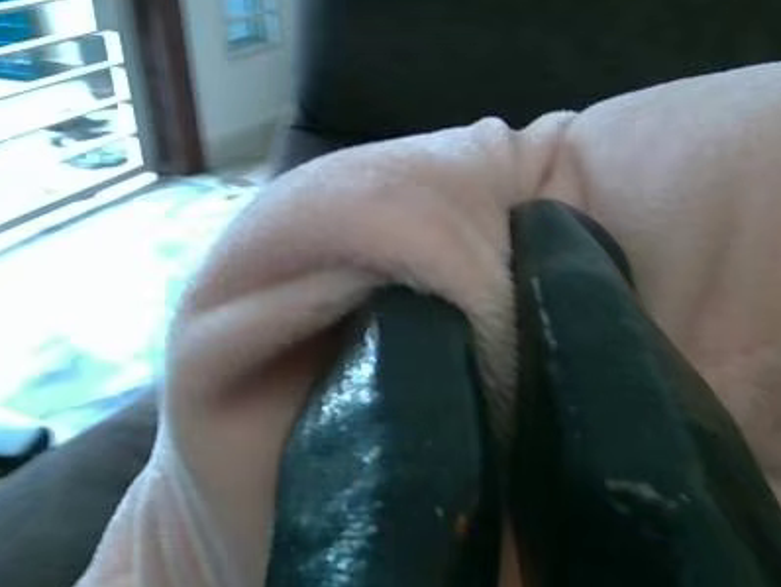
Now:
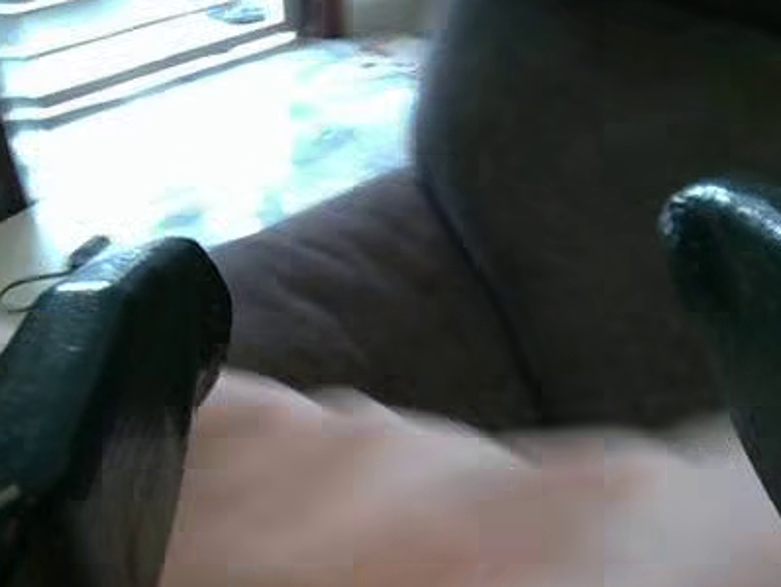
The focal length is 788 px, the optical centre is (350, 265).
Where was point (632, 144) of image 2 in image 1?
hidden
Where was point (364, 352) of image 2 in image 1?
hidden
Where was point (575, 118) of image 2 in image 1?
hidden
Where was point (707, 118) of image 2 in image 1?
hidden
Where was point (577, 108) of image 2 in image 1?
hidden
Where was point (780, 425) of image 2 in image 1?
on the gripper
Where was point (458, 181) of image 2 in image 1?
hidden
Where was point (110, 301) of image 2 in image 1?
on the gripper
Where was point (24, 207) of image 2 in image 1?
out of view
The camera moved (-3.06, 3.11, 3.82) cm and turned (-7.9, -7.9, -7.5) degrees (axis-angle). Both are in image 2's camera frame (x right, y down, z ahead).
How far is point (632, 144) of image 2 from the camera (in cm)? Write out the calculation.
Match in image 1: hidden, so can't triangulate
Depth: about 48.7 cm
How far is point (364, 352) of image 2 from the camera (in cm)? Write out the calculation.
Match in image 1: hidden, so can't triangulate
Depth: about 51.5 cm
